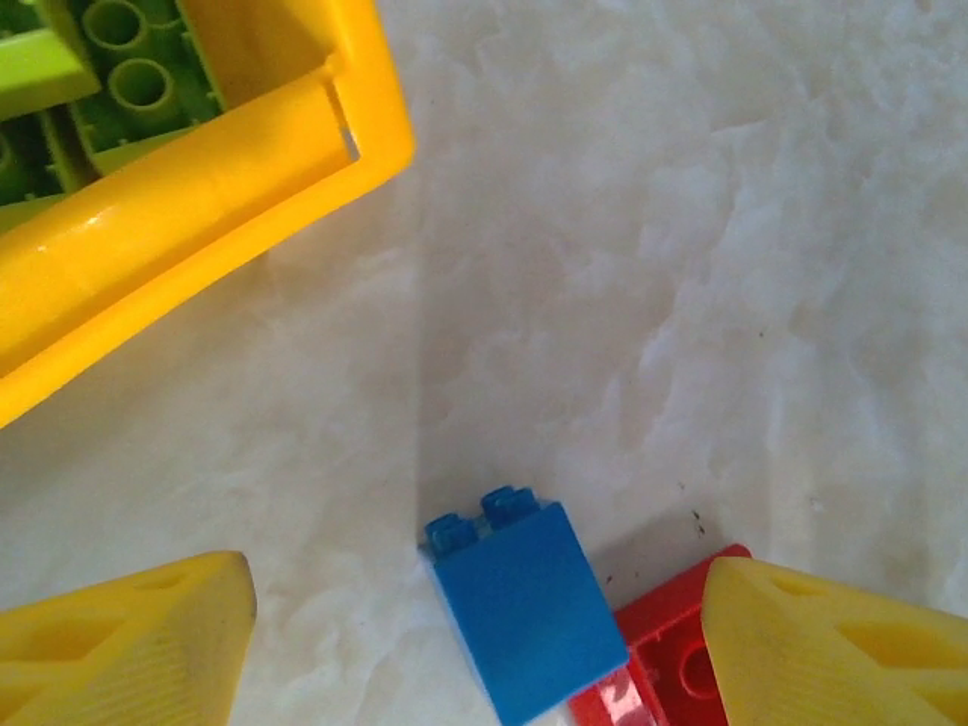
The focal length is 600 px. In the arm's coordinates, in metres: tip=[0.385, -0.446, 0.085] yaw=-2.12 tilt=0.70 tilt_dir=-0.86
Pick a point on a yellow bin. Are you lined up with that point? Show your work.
Yellow bin: pixel (198, 198)
Where the gripper would land if lowered straight down: (438, 561)
Gap right in the picture ≈ -0.052 m
Gap up in the picture ≈ 0.071 m
Picture right, in the arm's axes = (cos(yaw), sin(yaw)) = (cos(-2.12), sin(-2.12)) = (-0.522, -0.853)
Picture up, in the arm's axes = (-sin(yaw), cos(yaw)) = (0.853, -0.522)
Move = gap right × picture right + gap up × picture up = -0.052 × (-0.522, -0.853) + 0.071 × (0.853, -0.522) = (0.088, 0.007) m
Target = tip + move = (0.385, -0.446) + (0.088, 0.007) = (0.473, -0.439) m
Distance to move = √(0.088² + 0.007²) = 0.088 m
Lined up (within 0.02 m)? 0.088 ≥ 0.02, so no
